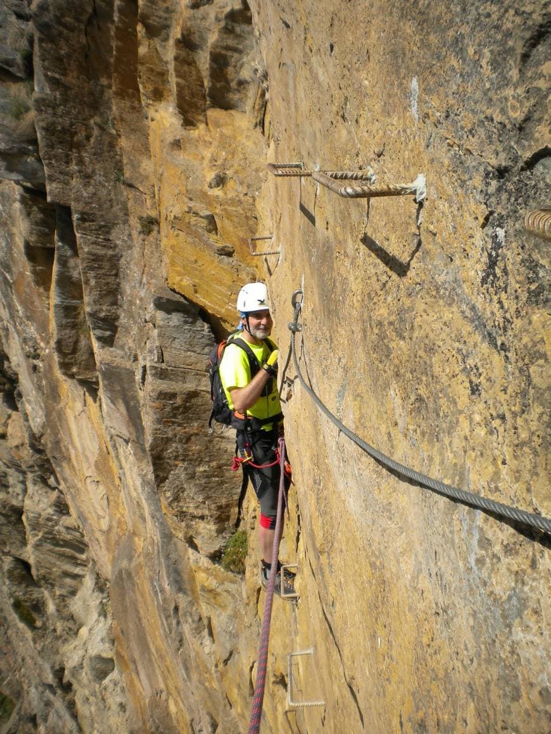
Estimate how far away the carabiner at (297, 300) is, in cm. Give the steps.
Edges: (300, 288), (300, 309)
Actual size ≈ 14.2 cm
Apparent size = 309 − 288 = 21 px
Focal length ≈ 480 px
Distance from the camera = focal length × actual size ÷ apparent size = 480 × 14.2 ÷ 21 = 324.6 cm
